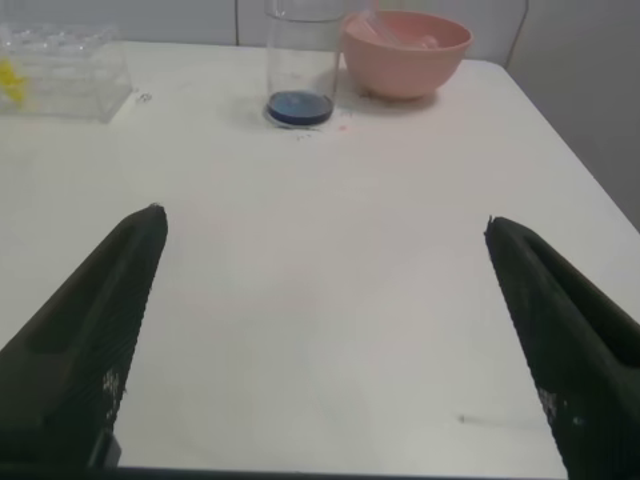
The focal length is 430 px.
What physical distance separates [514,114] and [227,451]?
0.486 meters

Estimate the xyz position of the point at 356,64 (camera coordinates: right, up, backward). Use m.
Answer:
(0.041, 0.198, -0.493)

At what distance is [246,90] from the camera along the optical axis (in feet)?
1.726

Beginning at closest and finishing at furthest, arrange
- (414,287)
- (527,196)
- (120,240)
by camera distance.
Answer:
1. (120,240)
2. (414,287)
3. (527,196)

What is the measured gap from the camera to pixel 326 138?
1.468 feet

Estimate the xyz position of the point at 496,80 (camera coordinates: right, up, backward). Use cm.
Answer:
(23.8, 21.5, -60.2)

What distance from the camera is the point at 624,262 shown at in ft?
1.113

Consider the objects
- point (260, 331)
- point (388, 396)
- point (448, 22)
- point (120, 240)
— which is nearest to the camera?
point (120, 240)

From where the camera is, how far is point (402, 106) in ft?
1.697

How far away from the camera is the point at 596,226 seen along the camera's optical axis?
0.371 metres

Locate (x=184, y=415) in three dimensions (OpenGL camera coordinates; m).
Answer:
(-0.070, -0.091, -0.219)

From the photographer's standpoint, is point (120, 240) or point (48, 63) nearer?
point (120, 240)

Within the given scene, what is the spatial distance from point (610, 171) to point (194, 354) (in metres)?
0.814

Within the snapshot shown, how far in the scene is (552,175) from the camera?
426 millimetres

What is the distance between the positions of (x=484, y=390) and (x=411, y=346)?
0.150 ft

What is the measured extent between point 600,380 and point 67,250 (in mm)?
321

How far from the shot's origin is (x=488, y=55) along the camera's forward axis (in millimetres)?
657

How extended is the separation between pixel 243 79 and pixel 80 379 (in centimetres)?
53.1

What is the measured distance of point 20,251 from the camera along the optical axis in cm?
29.5

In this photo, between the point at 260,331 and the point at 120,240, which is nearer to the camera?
the point at 120,240

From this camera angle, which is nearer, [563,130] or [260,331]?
[260,331]

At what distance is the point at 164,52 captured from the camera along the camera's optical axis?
60.2cm

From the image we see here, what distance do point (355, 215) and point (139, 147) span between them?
0.223 m
